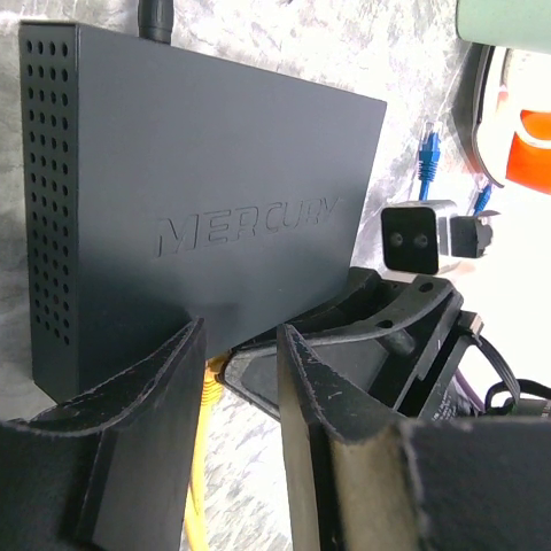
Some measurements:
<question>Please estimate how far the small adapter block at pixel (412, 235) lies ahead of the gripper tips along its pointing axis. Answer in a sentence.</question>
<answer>For the fingertips to be even with the small adapter block at pixel (412, 235), the arm must advance 4 in.</answer>
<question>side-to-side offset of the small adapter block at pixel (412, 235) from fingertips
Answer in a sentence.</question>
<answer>The lateral shift required before the jaws line up with the small adapter block at pixel (412, 235) is 4 in to the right.</answer>
